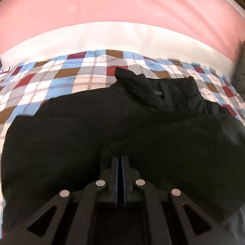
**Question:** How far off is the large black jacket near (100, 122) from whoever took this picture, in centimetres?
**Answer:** 15.3 cm.

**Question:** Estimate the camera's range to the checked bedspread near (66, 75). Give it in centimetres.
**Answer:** 29.8 cm.

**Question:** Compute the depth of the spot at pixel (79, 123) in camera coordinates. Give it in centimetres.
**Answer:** 14.2 cm.

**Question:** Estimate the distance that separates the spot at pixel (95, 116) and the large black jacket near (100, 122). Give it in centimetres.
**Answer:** 1.2 cm.

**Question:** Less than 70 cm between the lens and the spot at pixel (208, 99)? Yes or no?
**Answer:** Yes.

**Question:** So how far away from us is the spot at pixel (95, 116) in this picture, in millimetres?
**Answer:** 158 mm.

